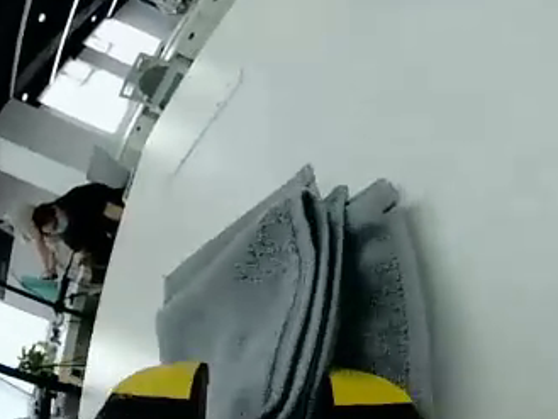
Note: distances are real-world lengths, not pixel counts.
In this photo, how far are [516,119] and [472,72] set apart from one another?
40 millimetres

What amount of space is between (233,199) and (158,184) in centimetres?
42.6

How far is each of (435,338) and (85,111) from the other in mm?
5800

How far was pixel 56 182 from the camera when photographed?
3.745 metres

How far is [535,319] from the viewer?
0.295 ft

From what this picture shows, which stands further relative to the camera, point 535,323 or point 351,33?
point 351,33

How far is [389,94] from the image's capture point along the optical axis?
19.7cm

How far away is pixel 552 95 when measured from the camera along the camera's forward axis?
10.6 cm

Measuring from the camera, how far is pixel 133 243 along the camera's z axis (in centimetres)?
71.9

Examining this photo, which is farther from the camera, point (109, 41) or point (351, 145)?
point (109, 41)

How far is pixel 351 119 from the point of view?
22.1 cm

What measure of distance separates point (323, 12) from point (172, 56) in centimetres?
271.4

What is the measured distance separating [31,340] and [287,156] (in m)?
4.308

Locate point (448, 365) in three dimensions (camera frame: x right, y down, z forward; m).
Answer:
(0.062, 0.056, 0.110)

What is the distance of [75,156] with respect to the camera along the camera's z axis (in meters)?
3.738

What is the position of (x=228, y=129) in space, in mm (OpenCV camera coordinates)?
(-63, -100, 438)

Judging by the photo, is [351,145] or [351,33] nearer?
[351,145]

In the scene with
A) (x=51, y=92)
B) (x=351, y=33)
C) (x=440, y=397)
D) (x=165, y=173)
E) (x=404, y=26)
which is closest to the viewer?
(x=440, y=397)

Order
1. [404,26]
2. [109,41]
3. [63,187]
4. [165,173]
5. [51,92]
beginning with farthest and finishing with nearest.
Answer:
[109,41] → [51,92] → [63,187] → [165,173] → [404,26]

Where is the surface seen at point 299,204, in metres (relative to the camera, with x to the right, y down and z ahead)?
(0.009, -0.002, 0.160)

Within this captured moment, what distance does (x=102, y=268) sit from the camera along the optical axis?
7.173 feet

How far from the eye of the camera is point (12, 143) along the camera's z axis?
3.245 meters

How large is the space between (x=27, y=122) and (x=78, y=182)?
102.9 cm
